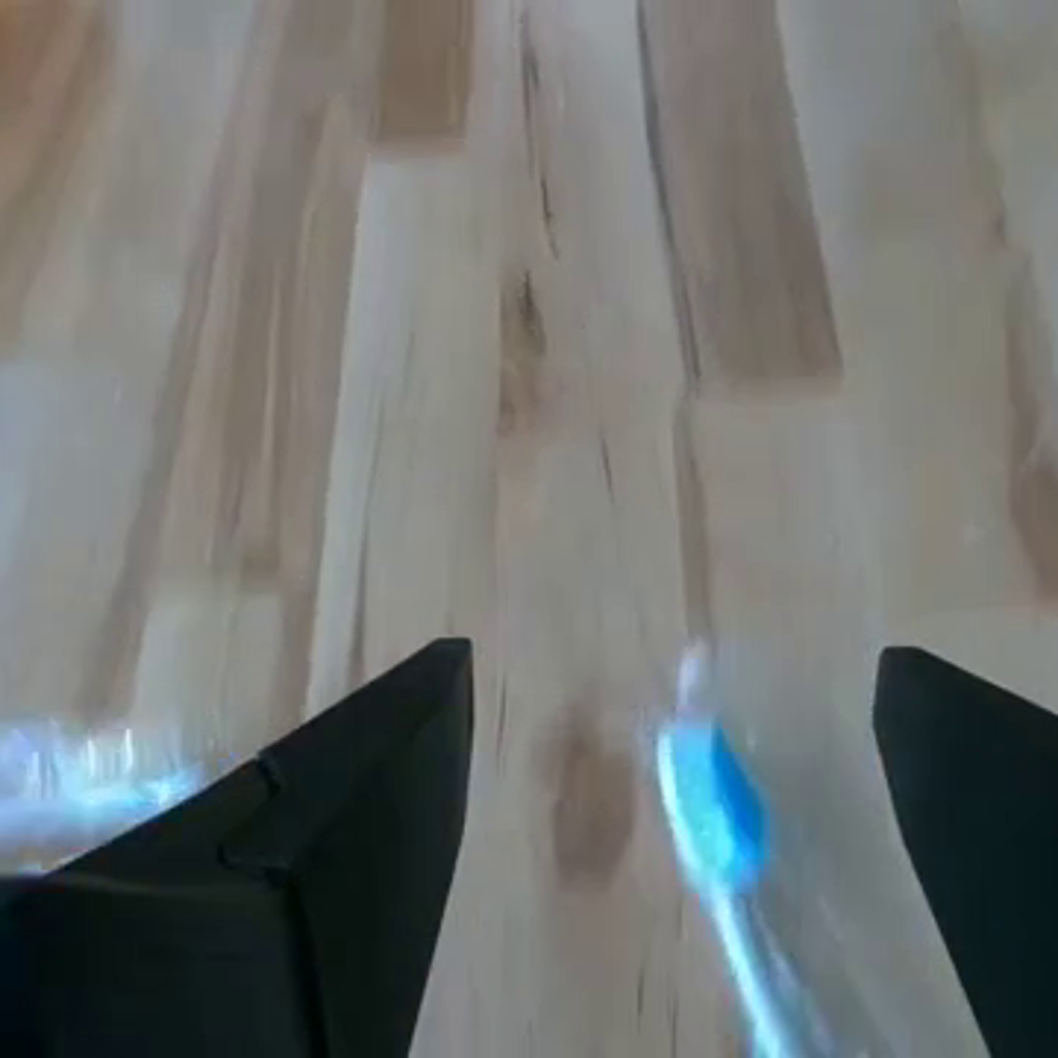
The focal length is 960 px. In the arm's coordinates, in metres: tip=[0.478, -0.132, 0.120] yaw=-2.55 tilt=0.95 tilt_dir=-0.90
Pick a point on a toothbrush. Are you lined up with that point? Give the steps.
Toothbrush: at (709, 794)
Where the gripper would land if lowered straight down: (692, 901)
Error right in the picture ≈ 0.005 m
Error up in the picture ≈ 0.021 m
Picture right, in the arm's axes = (cos(yaw), sin(yaw)) = (cos(-2.55), sin(-2.55)) = (-0.830, -0.558)
Picture up, in the arm's axes = (-sin(yaw), cos(yaw)) = (0.558, -0.830)
Move = error right × picture right + error up × picture up = 0.005 × (-0.830, -0.558) + 0.021 × (0.558, -0.830) = (0.008, -0.020) m
Goal = tip + move = (0.478, -0.132) + (0.008, -0.020) = (0.486, -0.152) m
Length of the move = √(0.008² + (-0.020)²) = 0.022 m
Lined up (within 0.02 m)? 0.022 ≥ 0.02, so no
